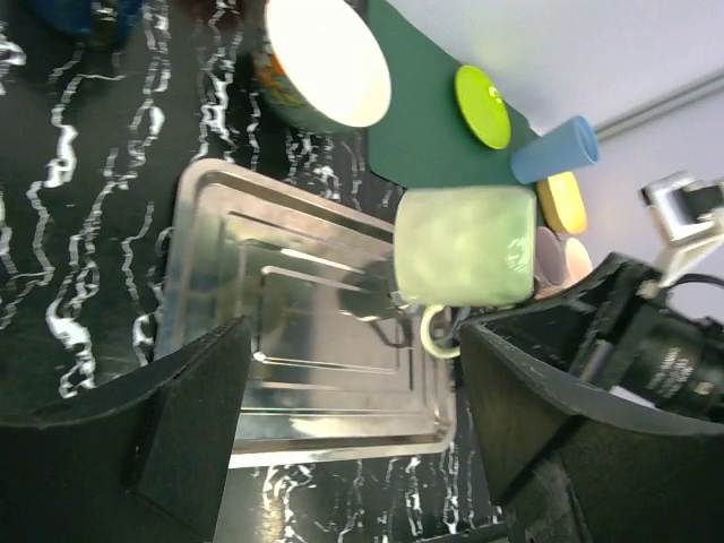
### Answer up or down. In the frame, which way is the mug from the tray near (x=283, y=339)?
up

### Need to move the gripper toward the mug — which way sideways should it go?
right

### In the camera view, which way is the mug from the tray near (x=283, y=339): left or right?
right

